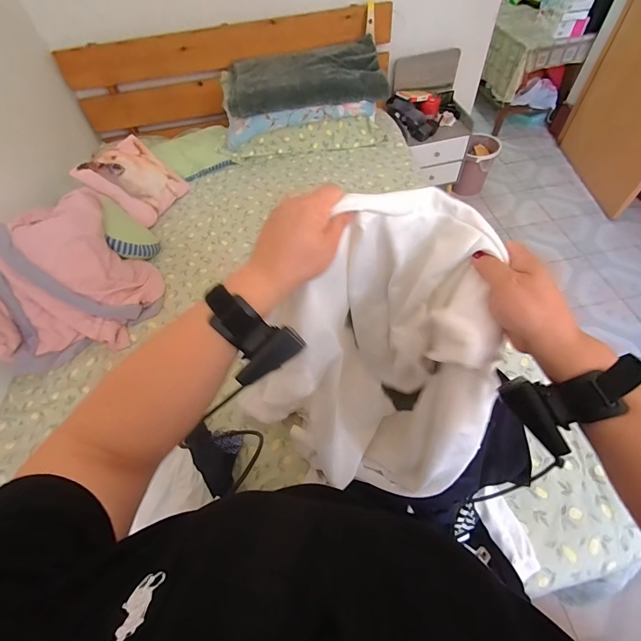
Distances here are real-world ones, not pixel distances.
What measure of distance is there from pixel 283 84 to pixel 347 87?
251 millimetres

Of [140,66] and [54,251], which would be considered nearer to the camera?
[54,251]

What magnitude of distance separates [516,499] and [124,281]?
1.181 m

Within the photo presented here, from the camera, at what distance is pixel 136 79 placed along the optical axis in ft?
5.046

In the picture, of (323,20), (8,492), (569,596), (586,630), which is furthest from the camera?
(323,20)

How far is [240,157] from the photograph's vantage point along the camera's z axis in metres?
1.489

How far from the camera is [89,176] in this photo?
1159 millimetres

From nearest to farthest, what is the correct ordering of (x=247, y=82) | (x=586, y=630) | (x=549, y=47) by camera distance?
(x=586, y=630), (x=247, y=82), (x=549, y=47)

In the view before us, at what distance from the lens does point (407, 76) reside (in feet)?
5.575

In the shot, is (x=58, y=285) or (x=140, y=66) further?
(x=140, y=66)

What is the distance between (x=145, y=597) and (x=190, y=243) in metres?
1.219

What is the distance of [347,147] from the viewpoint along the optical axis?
1.524 meters

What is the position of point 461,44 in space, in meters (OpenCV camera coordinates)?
(0.764, -1.490, 1.817)

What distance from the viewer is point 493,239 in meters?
0.330

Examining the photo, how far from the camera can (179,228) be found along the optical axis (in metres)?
1.303

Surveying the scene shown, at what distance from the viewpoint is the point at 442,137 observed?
176.3cm

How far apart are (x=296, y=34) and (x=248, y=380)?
1.758 meters

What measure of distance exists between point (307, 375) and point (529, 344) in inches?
9.78

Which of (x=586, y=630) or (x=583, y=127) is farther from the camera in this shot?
(x=583, y=127)

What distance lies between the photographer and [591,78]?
200.0cm

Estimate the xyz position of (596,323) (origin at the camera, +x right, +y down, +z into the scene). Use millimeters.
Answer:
(1258, 12, 1534)

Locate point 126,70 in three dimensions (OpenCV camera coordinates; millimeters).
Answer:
(-875, -1126, 1514)

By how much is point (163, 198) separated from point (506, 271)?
1344mm
